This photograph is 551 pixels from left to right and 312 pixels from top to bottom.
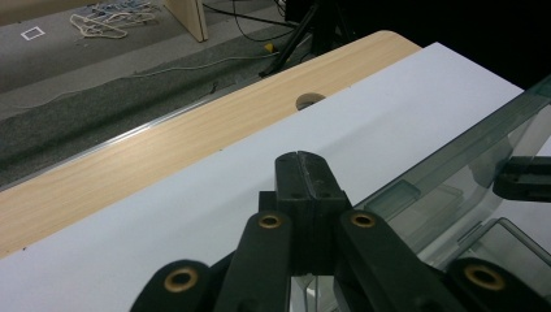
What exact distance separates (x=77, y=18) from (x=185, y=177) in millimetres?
1795

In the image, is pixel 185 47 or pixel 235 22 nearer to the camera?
pixel 185 47

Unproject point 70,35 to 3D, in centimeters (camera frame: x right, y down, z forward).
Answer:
(-109.8, -64.5, 149.9)

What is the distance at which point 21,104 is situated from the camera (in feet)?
3.944

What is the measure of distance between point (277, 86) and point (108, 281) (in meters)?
0.308

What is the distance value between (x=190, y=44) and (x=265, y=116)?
1.311m

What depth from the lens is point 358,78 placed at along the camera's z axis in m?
0.428

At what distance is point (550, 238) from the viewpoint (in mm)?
267

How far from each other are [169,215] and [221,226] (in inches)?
2.04

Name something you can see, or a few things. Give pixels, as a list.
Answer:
- lid (455, 169)

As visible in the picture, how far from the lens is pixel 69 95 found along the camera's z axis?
1.245 meters

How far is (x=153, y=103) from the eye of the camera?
4.072 ft

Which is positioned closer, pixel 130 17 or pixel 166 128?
pixel 166 128

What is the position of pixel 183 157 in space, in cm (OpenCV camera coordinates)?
(-10.8, 0.2, 33.2)

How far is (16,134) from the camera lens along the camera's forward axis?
1114 millimetres

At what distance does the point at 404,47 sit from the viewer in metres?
0.480

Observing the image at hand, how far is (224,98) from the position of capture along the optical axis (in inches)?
15.52

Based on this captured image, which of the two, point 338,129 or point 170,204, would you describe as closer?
point 170,204
